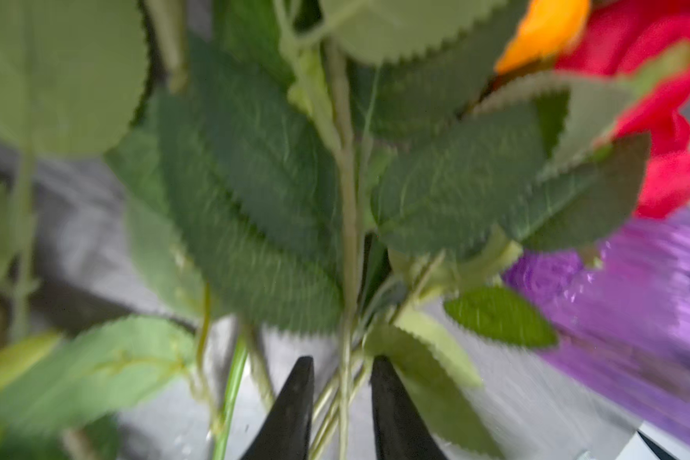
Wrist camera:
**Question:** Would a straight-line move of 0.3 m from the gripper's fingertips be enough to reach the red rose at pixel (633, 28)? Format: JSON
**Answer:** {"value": true}

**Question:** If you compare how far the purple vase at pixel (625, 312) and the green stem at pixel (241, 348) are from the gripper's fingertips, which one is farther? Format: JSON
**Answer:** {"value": "purple vase"}

